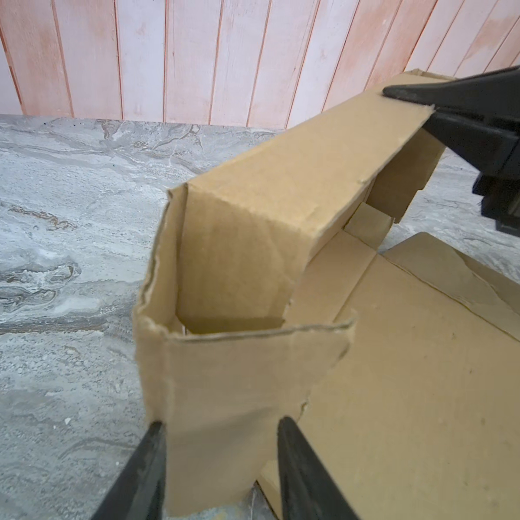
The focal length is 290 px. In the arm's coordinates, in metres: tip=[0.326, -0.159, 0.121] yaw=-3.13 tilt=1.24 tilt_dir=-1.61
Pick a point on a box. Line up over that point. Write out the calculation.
Box: at (447, 418)
Spot straight below the gripper: (191, 498)
Error right in the image: about 0.193 m
Error up in the image: about 0.048 m
Image right, in the arm's axes = (cos(yaw), sin(yaw)) = (cos(-3.13), sin(-3.13)) = (-1.000, -0.012)
Image up, in the arm's axes = (-sin(yaw), cos(yaw)) = (0.012, -1.000)
Move = error right * image right + error up * image up = 0.193 * (-1.000, -0.012) + 0.048 * (0.012, -1.000) = (-0.192, -0.050) m
New position = tip + move = (0.326, -0.159) + (-0.192, -0.050) = (0.134, -0.209) m
Length of the move = sqrt((-0.192)^2 + (-0.050)^2) = 0.198 m
Already lined up (within 0.02 m)? 0.198 >= 0.02, so no
